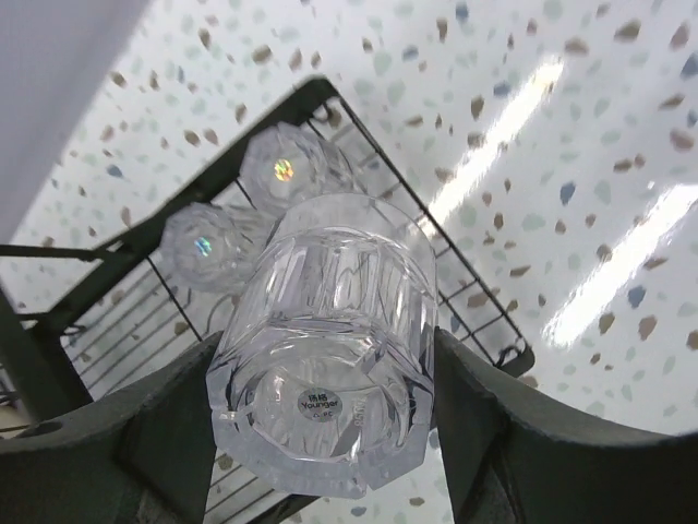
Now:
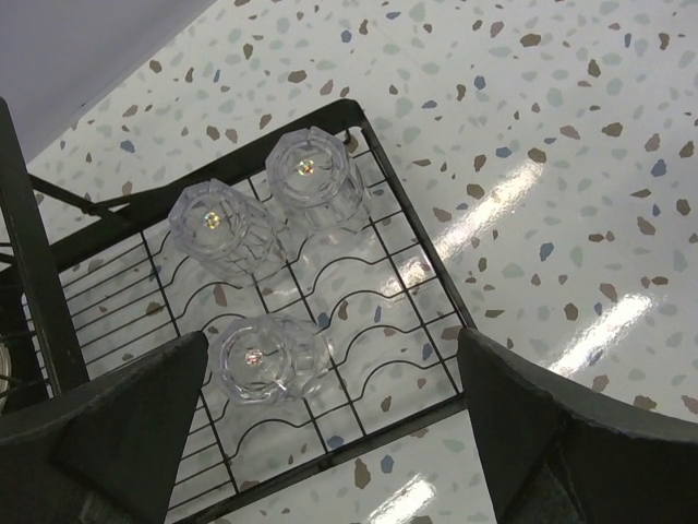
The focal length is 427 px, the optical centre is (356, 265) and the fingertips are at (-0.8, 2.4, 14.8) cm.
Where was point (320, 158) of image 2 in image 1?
[295, 158]
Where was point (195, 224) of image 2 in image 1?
[189, 252]
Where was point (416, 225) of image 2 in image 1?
[416, 197]
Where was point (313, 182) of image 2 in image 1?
[294, 185]
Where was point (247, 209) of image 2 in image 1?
[234, 225]
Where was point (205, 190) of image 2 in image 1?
[188, 216]
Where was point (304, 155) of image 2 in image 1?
[279, 157]
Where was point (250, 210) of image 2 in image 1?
[238, 224]
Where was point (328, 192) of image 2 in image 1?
[312, 190]
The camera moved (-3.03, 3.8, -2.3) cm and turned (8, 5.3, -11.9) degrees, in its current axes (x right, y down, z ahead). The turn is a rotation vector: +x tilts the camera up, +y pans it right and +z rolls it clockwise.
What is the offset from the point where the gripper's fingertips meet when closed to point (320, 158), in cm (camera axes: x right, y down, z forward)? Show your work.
In image 1: (295, 158)
Lens distortion: small
Without the rotation = (295, 158) rotated by (-8, -5.3, 11.9) degrees = (274, 204)
Disparity in x = 274 - 320 = -46 px
Pixels from centre = 274 - 356 = -82 px
Depth = (focal length * move right - pixels from centre * move ahead) / disparity = (427 * (-3.03) - (-82) * (-2.3)) / (-46) = (-1293.81 - 188.6) / (-46) = -1482.41 / (-46) = 32.2 cm
Right of the camera = (x - centre x) * depth / focal length = (320 - 356) * 32.2 / 427 = -2.7 cm
Down from the camera = (y - centre y) * depth / focal length = (158 - 265) * 32.2 / 427 = -8.1 cm
From the fingertips = (right, down, depth) - fingertips = (-2.7, -8.1, 32.2) - (-0.8, 2.4, 14.8) = (-1.9, -10.5, 17.4) cm
Between the fingers? no
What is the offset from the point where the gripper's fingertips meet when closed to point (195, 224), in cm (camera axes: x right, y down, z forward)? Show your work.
In image 1: (189, 252)
Lens distortion: small
Without the rotation = (189, 252) rotated by (-8, -5.3, 11.9) degrees = (142, 272)
Disparity in x = 142 - 195 = -53 px
Pixels from centre = 142 - 356 = -214 px
Depth = (focal length * move right - pixels from centre * move ahead) / disparity = (427 * (-3.03) - (-214) * (-2.3)) / (-53) = (-1293.81 - 492.2) / (-53) = -1786.01 / (-53) = 33.7 cm
Right of the camera = (x - centre x) * depth / focal length = (195 - 356) * 33.7 / 427 = -12.7 cm
Down from the camera = (y - centre y) * depth / focal length = (224 - 265) * 33.7 / 427 = -3.2 cm
From the fingertips = (right, down, depth) - fingertips = (-12.7, -3.2, 33.7) - (-0.8, 2.4, 14.8) = (-11.9, -5.6, 18.9) cm
Between the fingers? no
